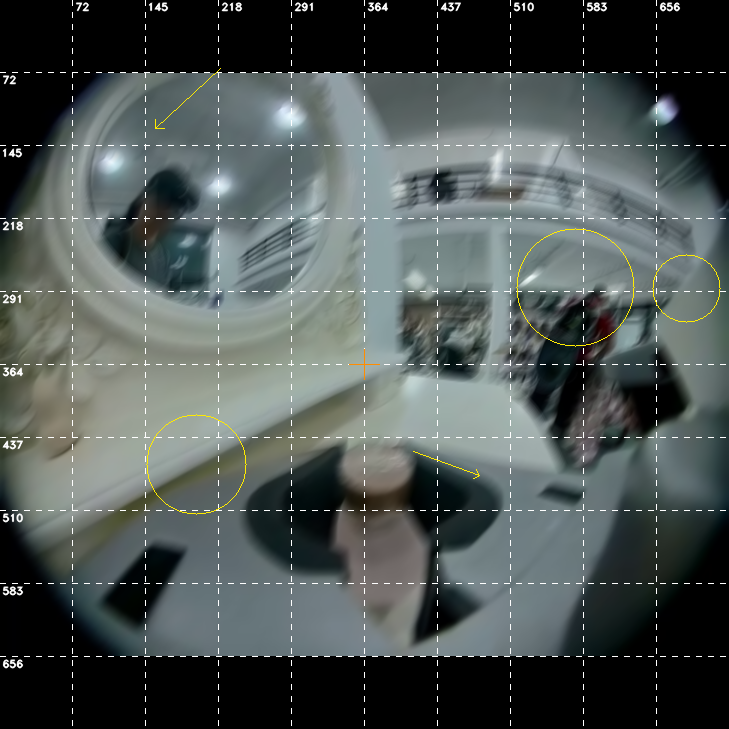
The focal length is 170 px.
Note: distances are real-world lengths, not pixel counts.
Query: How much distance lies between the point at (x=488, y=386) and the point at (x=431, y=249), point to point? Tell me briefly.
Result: 334 cm or so.
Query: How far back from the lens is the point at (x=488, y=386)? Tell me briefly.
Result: Around 42 cm.
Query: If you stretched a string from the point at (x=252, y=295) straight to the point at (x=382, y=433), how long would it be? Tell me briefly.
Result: 588 cm
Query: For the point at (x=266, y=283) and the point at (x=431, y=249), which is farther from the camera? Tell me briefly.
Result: I'd go with the point at (x=266, y=283).
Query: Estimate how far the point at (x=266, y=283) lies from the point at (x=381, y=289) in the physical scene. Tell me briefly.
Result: My estimate is 490 cm.
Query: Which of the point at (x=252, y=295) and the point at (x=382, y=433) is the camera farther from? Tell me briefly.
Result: the point at (x=252, y=295)
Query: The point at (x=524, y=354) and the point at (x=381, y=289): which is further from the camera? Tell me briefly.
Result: Probably the point at (x=524, y=354).
